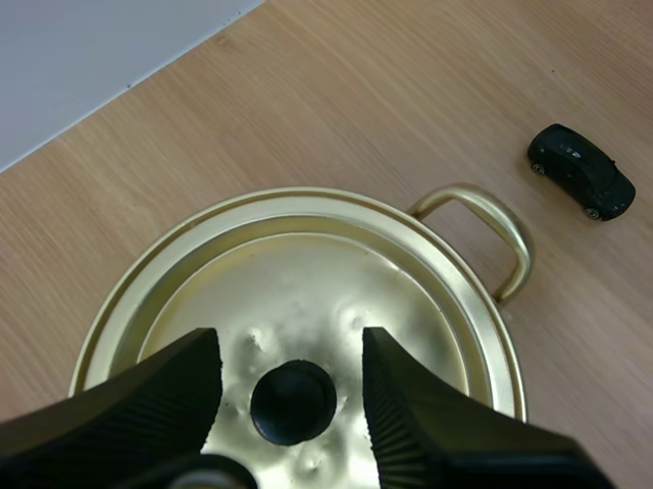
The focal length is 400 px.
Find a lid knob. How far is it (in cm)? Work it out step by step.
Location: (294, 399)
Opposite edges: (275, 367), (311, 439)
Size in pixels = sqrt((311 - 275)**2 + (439 - 367)**2) = 80 px
Real size ~ 2.6 cm
Distance from the camera = focal length * real size / size in pixels = 400 * 2.6 / 80 = 13.0 cm
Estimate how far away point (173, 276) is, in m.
0.167
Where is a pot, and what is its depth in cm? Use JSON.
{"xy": [488, 306], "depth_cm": 15.9}
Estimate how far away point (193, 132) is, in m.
0.266
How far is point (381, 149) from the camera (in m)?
0.261
